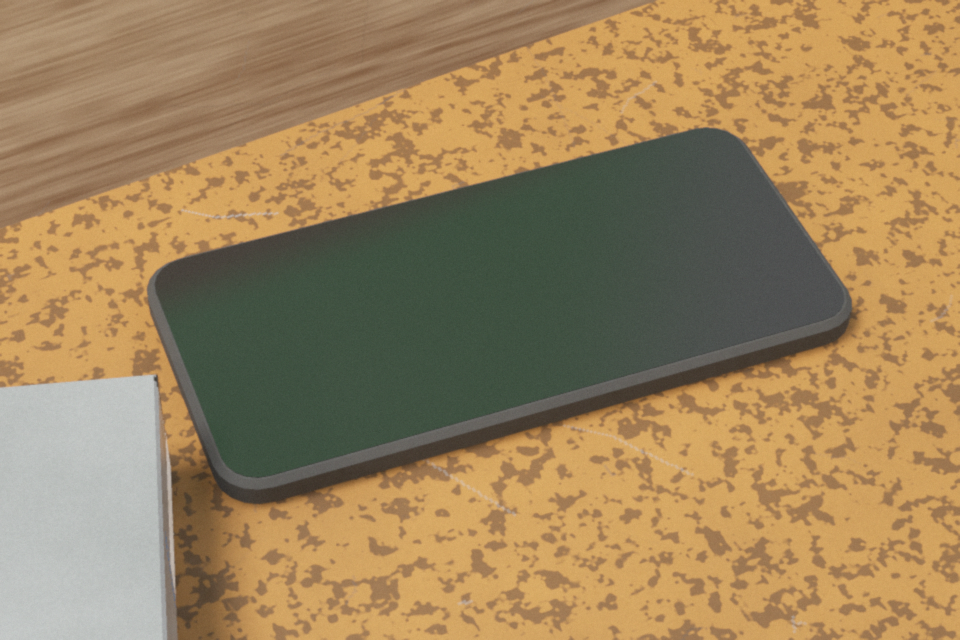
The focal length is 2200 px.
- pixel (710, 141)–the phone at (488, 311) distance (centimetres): 8
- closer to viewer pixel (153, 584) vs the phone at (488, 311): pixel (153, 584)
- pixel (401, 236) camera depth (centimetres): 52
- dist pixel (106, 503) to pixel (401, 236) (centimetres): 12
